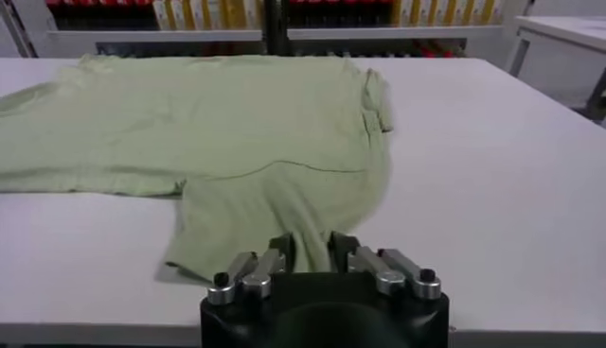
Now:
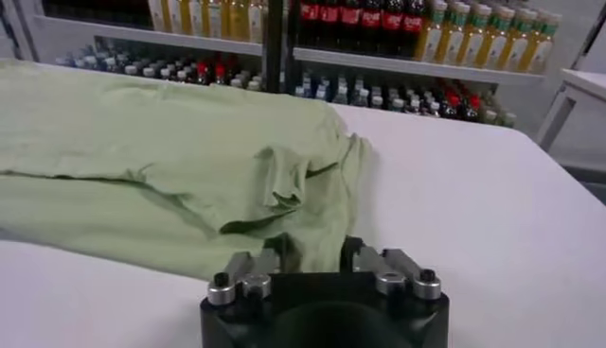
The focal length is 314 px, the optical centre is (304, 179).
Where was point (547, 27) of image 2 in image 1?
out of view
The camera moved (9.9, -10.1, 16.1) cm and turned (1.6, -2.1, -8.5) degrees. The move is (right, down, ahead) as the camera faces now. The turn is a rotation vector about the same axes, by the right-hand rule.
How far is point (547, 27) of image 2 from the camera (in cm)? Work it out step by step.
Same point in image 1: out of view, so can't triangulate
Estimated depth ≈ 98.4 cm
